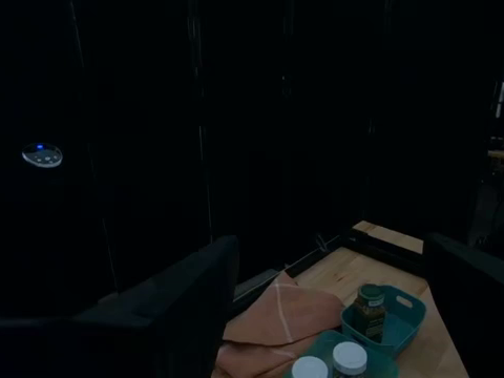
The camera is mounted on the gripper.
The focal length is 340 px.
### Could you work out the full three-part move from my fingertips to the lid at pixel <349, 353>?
About 5.2 centimeters right, 29.7 centimeters down and 25.1 centimeters forward.

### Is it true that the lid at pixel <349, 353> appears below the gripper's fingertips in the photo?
Yes.

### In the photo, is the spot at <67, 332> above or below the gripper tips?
The spot at <67, 332> appears below the gripper tips in the photo.

